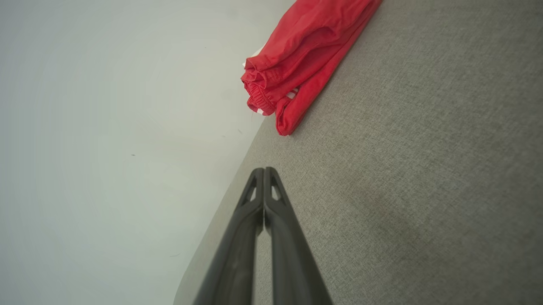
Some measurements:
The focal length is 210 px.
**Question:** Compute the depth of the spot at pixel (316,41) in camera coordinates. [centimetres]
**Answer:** approximately 21.6 centimetres

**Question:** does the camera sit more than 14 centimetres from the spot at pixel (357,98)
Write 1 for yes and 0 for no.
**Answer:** 1

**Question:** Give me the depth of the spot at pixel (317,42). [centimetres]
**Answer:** approximately 21.6 centimetres

